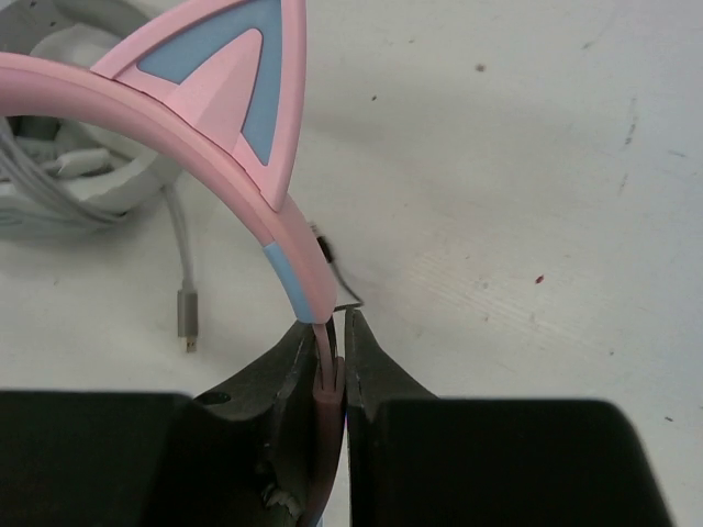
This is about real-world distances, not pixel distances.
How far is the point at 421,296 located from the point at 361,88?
16.4 cm

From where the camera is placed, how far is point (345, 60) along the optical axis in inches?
13.03

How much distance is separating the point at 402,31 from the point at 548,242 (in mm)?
192

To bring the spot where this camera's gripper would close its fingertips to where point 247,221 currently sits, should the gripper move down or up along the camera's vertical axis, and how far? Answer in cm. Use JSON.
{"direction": "up", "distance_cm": 2.8}

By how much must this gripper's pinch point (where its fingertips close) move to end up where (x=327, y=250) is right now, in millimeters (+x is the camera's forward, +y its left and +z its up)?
(171, 11, 31)

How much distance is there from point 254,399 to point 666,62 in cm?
36.0

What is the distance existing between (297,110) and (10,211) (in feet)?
0.863

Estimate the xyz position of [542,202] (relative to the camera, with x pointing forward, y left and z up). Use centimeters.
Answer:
(29.8, -13.2, 4.7)

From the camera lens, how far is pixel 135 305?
0.342 m

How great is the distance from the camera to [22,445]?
3.1 cm

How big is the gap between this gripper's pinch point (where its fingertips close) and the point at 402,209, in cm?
18.0

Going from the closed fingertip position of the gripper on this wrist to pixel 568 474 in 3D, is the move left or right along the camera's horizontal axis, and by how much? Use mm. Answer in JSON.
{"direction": "right", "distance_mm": 21}

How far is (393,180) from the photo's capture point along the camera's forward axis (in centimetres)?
31.7

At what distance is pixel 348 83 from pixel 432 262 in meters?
0.152

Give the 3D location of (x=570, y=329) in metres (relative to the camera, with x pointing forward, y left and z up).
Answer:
(0.288, -0.147, -0.040)

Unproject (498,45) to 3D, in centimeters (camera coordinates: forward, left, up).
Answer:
(31.2, -10.7, 16.5)

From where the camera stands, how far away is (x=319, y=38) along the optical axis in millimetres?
336

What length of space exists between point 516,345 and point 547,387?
34 millimetres

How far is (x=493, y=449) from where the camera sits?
0.101 ft

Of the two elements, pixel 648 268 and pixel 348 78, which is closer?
pixel 648 268

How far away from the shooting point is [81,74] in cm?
9.6

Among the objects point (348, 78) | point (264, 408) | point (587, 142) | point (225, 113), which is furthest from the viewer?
point (348, 78)

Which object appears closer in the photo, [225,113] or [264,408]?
[264,408]

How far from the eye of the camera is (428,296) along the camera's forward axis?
305 millimetres

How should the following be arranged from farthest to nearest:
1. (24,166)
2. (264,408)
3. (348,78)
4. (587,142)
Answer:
(348,78), (587,142), (24,166), (264,408)

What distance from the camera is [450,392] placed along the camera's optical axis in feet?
0.975

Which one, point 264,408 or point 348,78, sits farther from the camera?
point 348,78
